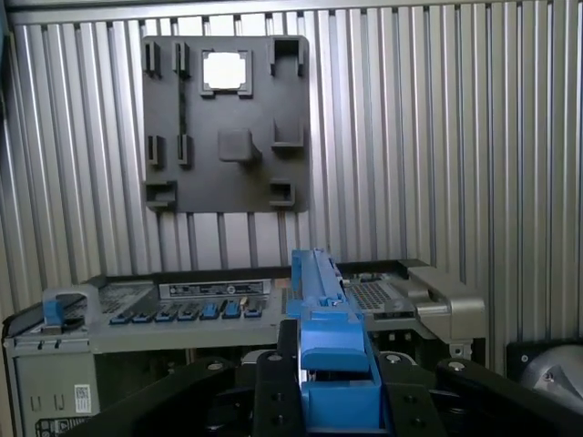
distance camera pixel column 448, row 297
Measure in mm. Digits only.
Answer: 317
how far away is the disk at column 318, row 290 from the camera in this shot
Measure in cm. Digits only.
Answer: 15.3
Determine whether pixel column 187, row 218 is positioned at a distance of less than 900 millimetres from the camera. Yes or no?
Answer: yes
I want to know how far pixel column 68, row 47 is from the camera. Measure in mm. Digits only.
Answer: 445
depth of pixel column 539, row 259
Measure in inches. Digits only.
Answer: 18.9
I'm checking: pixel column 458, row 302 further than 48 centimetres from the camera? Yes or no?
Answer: no
